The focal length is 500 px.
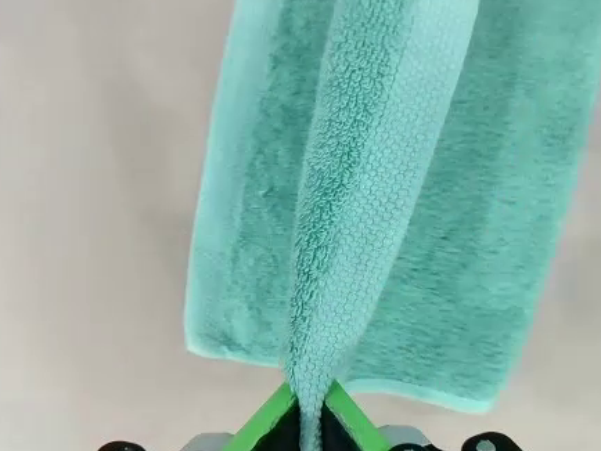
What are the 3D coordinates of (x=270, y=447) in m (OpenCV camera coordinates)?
(-0.008, 0.060, 0.127)

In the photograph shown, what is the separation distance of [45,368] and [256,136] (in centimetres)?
16.0

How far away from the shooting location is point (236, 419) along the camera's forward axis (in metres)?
0.24

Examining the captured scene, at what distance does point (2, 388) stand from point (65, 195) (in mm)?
119

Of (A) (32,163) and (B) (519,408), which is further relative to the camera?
(B) (519,408)

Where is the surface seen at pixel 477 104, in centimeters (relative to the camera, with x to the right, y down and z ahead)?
(7.5, -5.3, 20.1)

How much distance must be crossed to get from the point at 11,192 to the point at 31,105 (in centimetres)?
4.2

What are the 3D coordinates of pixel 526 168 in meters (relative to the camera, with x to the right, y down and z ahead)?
(0.100, -0.027, 0.207)

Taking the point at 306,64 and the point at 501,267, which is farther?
the point at 501,267

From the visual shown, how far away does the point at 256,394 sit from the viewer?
23.2 centimetres

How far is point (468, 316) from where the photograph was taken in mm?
222

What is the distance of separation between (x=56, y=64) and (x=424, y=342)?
0.690ft

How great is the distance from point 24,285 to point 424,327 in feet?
0.63

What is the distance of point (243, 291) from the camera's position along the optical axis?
219 mm

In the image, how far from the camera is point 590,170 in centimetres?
20.8

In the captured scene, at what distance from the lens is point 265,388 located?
0.23m

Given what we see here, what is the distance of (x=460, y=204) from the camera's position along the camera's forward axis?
21.1cm

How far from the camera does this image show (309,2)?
192 mm

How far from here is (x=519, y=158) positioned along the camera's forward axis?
20.6cm

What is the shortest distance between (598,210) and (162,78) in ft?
0.68

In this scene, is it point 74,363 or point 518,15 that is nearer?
point 518,15
